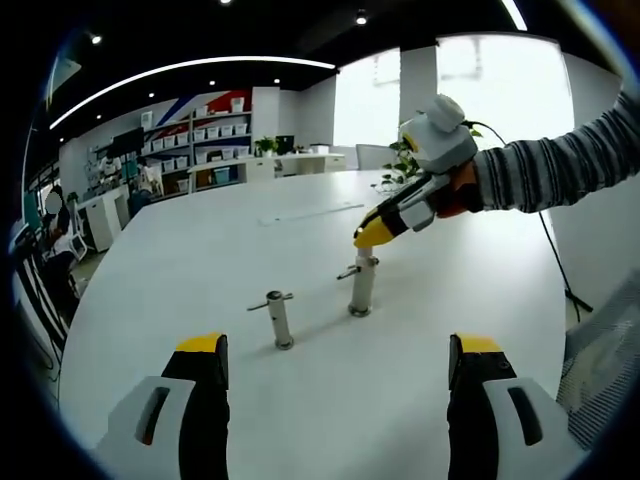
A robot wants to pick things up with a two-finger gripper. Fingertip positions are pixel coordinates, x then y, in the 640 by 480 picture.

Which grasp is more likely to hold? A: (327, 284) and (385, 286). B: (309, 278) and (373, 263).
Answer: A

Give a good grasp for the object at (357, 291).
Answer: [[330, 283], [383, 287]]

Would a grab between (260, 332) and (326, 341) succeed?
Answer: No

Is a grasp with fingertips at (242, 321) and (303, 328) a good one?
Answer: Yes

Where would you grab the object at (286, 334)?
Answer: [[236, 337], [316, 305]]

